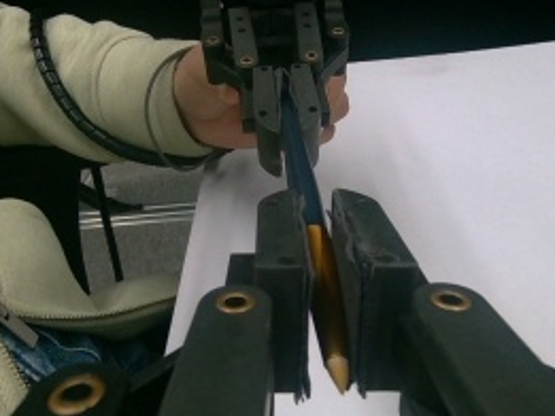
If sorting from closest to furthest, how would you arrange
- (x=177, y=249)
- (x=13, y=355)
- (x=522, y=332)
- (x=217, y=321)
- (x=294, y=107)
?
(x=217, y=321) < (x=294, y=107) < (x=13, y=355) < (x=522, y=332) < (x=177, y=249)

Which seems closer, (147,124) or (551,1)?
(147,124)

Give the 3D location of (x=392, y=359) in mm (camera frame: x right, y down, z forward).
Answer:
(19, 25, 78)

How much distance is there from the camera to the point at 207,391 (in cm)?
5.3

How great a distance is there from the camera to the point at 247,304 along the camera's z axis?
0.069 m

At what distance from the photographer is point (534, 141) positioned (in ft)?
1.164

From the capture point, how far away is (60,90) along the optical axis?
0.328 m

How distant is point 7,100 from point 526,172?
38.6 cm

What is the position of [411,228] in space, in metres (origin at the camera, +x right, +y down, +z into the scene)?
(0.084, 0.013, 0.292)

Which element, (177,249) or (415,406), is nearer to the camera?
(415,406)

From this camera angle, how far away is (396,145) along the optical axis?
370 mm

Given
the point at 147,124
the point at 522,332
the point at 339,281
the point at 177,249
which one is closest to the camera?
the point at 339,281

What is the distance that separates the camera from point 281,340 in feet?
0.250

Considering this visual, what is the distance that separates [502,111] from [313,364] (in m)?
0.291

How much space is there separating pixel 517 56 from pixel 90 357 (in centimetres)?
48.8

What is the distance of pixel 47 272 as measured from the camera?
10.70 inches

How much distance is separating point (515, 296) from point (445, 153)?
14.2 centimetres

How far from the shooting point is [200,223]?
12.50 inches

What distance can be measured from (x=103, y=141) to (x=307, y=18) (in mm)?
193

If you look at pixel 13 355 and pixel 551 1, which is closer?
pixel 13 355

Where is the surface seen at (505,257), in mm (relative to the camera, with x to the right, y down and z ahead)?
(130, 28, 264)

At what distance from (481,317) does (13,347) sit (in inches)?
8.15

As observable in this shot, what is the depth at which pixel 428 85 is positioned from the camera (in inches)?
17.64
